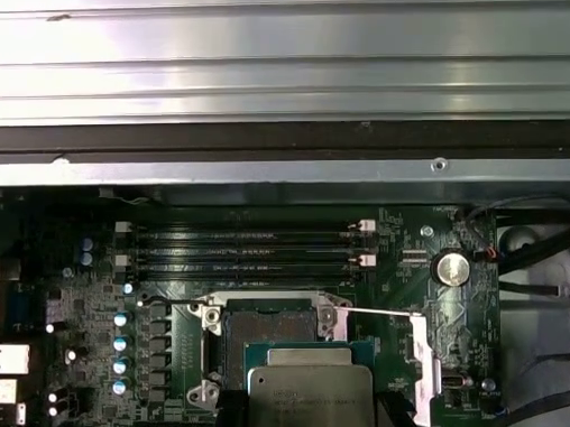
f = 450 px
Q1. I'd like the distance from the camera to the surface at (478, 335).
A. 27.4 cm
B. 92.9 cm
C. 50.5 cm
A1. A

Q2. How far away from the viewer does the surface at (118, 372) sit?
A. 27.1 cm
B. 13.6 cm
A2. A

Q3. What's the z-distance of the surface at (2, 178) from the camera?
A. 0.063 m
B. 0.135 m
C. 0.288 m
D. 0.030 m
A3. B

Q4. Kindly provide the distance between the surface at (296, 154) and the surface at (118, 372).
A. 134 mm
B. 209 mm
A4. B

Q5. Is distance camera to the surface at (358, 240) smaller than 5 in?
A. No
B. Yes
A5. A

